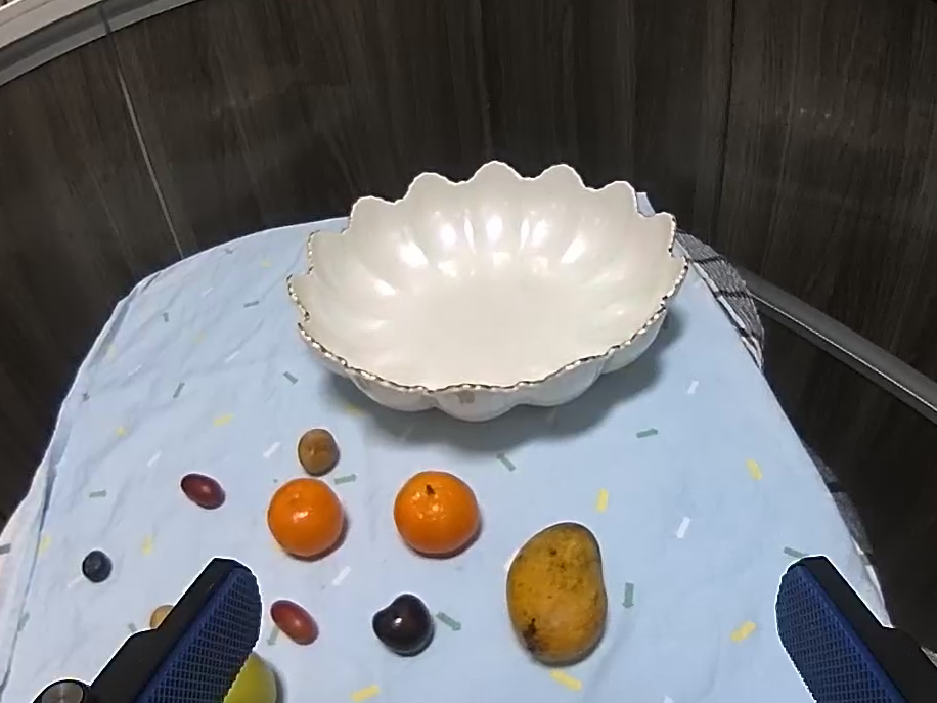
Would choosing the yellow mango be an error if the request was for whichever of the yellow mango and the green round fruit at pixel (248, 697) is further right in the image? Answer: no
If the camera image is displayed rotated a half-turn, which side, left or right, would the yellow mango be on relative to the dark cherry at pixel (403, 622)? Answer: left
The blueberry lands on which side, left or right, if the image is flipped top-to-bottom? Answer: left
